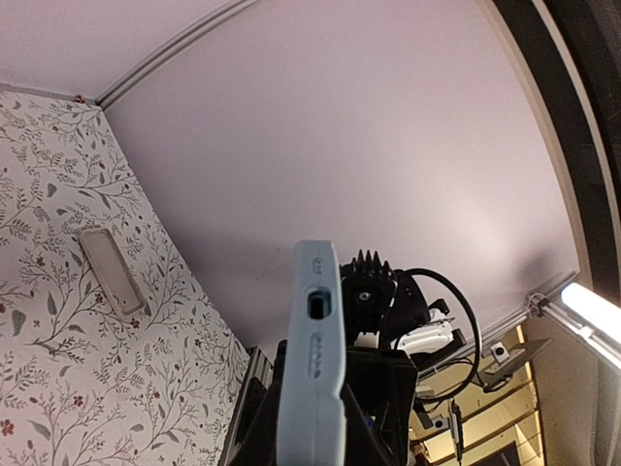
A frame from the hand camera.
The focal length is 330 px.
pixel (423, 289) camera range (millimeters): 751
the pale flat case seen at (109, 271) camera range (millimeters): 455
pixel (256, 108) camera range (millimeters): 688
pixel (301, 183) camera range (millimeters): 723
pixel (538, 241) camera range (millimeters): 747
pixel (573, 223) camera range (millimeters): 2183
